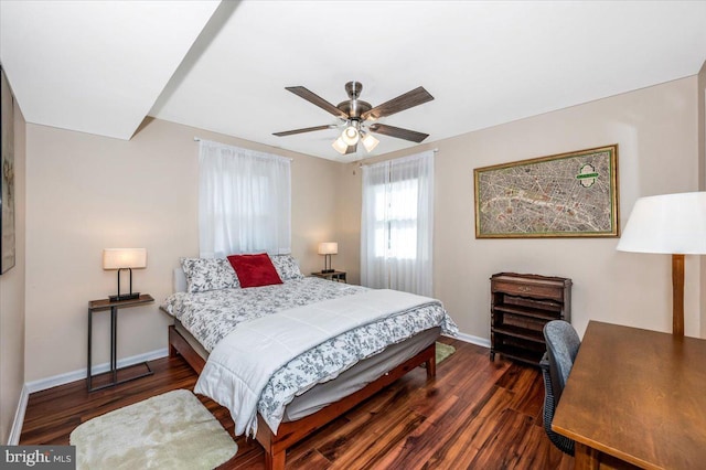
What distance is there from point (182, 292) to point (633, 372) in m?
3.48

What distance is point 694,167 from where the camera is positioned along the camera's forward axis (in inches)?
91.7

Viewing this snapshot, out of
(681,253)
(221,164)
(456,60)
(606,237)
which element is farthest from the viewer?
(221,164)

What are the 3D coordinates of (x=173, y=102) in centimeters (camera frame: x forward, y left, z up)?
(276, 168, 124)

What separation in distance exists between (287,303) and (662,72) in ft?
11.5

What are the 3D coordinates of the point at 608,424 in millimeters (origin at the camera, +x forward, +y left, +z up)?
(804, -695, -515)

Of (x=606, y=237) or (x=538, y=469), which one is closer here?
(x=538, y=469)

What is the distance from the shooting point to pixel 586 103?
2768 millimetres

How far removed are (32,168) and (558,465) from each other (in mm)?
4399

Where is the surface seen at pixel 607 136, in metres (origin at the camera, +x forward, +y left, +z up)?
(2.67, -2.30, 0.89)

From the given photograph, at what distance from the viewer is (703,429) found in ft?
2.56

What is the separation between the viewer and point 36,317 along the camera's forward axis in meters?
2.55

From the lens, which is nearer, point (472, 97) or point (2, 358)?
point (2, 358)

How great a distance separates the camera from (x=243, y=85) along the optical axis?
2432 millimetres

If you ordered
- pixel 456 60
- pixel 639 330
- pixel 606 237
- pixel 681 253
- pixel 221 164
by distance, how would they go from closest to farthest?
pixel 681 253, pixel 639 330, pixel 456 60, pixel 606 237, pixel 221 164

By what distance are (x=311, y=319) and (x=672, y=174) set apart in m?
3.10

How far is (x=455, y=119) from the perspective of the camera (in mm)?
3178

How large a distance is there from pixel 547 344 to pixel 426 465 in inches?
40.7

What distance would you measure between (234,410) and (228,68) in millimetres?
2266

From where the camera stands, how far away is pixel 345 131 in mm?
2283

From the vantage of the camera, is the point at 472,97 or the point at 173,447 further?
the point at 472,97

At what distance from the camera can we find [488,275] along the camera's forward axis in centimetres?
343

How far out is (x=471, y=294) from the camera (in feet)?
11.7
